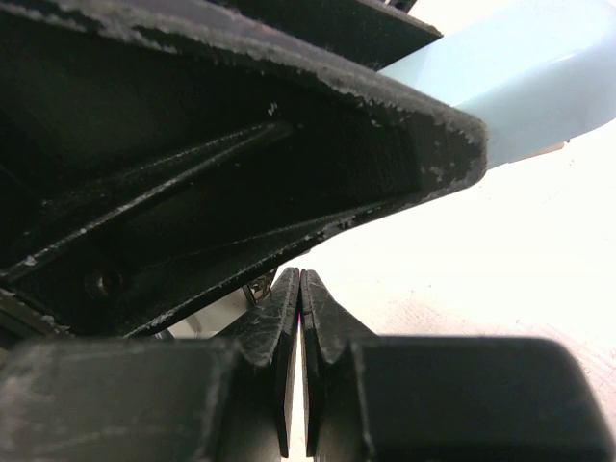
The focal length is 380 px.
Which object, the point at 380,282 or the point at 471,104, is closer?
the point at 471,104

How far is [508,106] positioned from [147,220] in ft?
0.22

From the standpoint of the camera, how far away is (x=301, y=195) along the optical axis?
0.221ft

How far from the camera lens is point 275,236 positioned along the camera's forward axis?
0.07 metres

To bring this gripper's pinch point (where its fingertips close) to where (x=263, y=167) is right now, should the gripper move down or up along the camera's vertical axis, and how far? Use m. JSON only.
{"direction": "up", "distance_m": 0.029}

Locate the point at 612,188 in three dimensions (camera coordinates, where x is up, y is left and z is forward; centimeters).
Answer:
(2.5, -18.5, 22.7)

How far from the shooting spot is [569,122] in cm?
6.6

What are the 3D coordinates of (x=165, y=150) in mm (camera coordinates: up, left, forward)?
(12, 22, 59)

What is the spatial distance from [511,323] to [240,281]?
21.6cm

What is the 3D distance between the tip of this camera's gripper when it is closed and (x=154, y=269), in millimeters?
79

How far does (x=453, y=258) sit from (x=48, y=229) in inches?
9.87

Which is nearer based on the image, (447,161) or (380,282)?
(447,161)

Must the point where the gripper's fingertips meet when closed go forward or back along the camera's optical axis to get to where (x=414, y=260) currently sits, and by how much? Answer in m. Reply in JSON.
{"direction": "forward", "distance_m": 0.130}

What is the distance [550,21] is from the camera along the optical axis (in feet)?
0.20

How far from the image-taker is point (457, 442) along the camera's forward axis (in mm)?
28

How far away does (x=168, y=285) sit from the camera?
0.241 ft

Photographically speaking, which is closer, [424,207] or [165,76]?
[165,76]

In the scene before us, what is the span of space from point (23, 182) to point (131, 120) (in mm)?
23

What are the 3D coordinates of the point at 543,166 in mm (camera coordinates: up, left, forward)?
(43, -160, 252)

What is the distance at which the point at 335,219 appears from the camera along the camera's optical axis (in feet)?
0.23

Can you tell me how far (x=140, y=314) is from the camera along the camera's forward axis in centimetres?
7.3

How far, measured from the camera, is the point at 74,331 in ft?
0.23

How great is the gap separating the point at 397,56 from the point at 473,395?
3.08 inches

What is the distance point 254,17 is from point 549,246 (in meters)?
0.23

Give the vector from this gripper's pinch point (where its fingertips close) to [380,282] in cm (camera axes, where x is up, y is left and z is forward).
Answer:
(-2.1, -5.9, 13.9)

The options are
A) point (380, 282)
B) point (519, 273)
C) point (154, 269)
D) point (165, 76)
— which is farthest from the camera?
point (380, 282)

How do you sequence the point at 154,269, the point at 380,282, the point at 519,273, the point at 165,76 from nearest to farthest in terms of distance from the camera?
the point at 165,76 → the point at 154,269 → the point at 519,273 → the point at 380,282
